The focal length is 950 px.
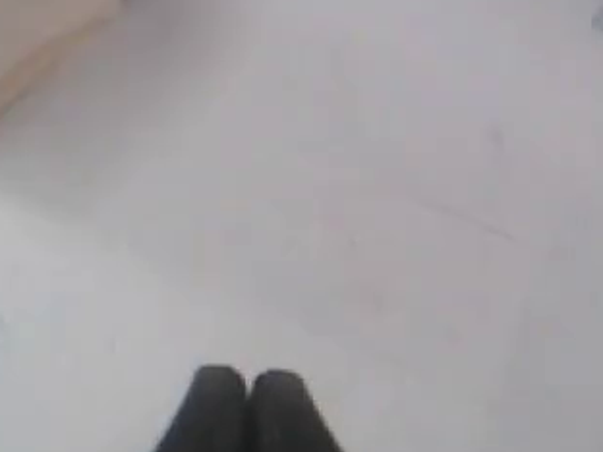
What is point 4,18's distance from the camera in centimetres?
19.6

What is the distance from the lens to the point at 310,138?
0.242m

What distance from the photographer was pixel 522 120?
249mm

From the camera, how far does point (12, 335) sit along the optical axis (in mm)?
224

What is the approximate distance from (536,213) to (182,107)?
93 millimetres

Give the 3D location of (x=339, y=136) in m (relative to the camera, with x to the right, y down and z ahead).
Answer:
(0.010, -0.023, 0.243)

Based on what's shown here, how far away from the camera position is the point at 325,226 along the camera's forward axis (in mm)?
238

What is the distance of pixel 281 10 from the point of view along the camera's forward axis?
0.814 ft

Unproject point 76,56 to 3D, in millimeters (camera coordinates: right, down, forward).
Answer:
(-58, -43, 239)

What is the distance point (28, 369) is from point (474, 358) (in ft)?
0.350

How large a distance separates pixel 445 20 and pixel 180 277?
97 mm

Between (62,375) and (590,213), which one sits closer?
(62,375)

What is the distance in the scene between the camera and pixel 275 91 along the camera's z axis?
243 millimetres

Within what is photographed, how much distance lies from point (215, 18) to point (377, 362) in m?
0.097

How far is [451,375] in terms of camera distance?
0.766 feet

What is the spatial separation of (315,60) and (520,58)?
5.4 centimetres

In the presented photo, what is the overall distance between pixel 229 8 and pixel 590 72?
0.096m

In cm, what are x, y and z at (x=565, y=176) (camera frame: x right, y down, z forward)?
(6.7, -1.3, 24.7)

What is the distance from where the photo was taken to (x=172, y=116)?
0.785 feet
